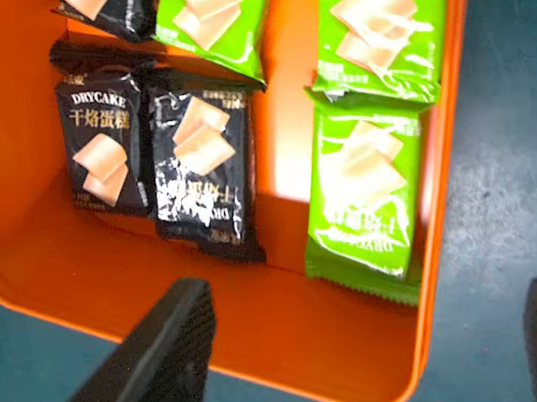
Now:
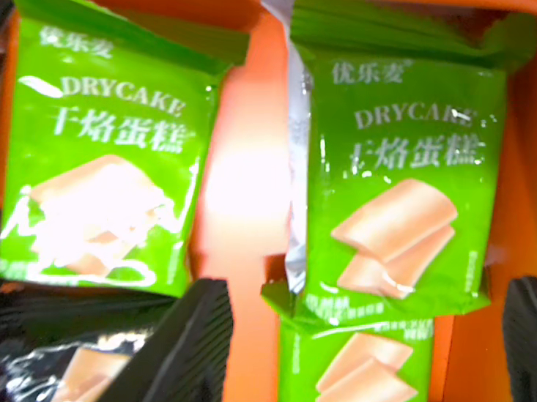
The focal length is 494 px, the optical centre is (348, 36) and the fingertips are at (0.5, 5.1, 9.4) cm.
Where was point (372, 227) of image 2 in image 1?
[357, 10]
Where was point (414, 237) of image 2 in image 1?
[387, 24]
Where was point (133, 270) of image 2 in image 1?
[227, 47]
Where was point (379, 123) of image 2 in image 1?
out of view
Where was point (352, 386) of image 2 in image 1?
[360, 167]
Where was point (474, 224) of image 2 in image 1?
[430, 20]
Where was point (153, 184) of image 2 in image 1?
out of view
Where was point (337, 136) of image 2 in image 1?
out of view
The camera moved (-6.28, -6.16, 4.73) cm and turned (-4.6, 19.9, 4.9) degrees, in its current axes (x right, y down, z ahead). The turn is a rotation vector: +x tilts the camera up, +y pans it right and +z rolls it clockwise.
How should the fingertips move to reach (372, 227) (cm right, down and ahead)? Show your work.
Match in image 1: (357, 10)
Lens distortion: small
Without the rotation = (357, 10) rotated by (4.6, -19.9, -4.9) degrees = (174, -26)
Disparity in y = -26 − 227 = -253 px
Pixels from centre = -26 − 36 = -62 px
Depth = (focal length × move down − pixels from centre × move ahead) ÷ disparity = (494 × (-6.16) − (-62) × 4.73) ÷ (-253) = (-3043.04 − (-293.26)) ÷ (-253) = -2749.78 ÷ (-253) = 10.9 cm
Right of the camera ≈ 0.5 cm
Down from the camera ≈ 3.9 cm
From the fingertips = (right, down, depth) − fingertips = (0.5, 3.9, 10.9) − (0.5, 5.1, 9.4) = (0.0, -1.2, 1.5) cm
Between the fingers? no
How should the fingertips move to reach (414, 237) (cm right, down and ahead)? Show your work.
Match in image 1: (387, 24)
Lens distortion: small
Without the rotation = (387, 24) rotated by (4.6, -19.9, -4.9) degrees = (209, -13)
Disparity in y = -13 − 237 = -250 px
Pixels from centre = -13 − 36 = -49 px
Depth = (focal length × move down − pixels from centre × move ahead) ÷ disparity = (494 × (-6.16) − (-49) × 4.73) ÷ (-250) = (-3043.04 − (-231.77)) ÷ (-250) = -2811.27 ÷ (-250) = 11.2 cm
Right of the camera ≈ 1.5 cm
Down from the camera ≈ 4.3 cm
From the fingertips = (right, down, depth) − fingertips = (1.5, 4.3, 11.2) − (0.5, 5.1, 9.4) = (1.0, -0.8, 1.8) cm
Between the fingers? no
